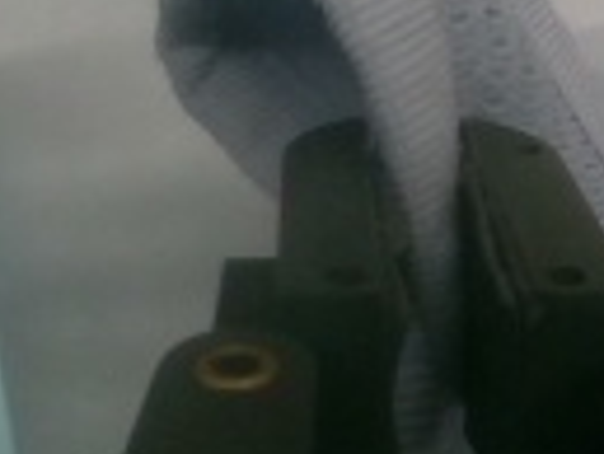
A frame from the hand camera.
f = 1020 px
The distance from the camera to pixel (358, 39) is 9.6 cm.
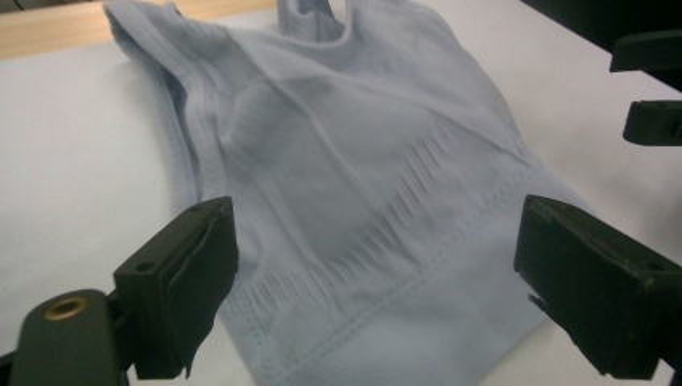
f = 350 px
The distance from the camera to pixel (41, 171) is 19.8 cm.
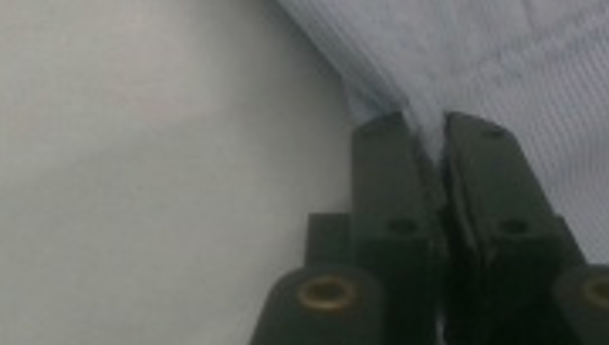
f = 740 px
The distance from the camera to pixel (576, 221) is 11.0 cm.
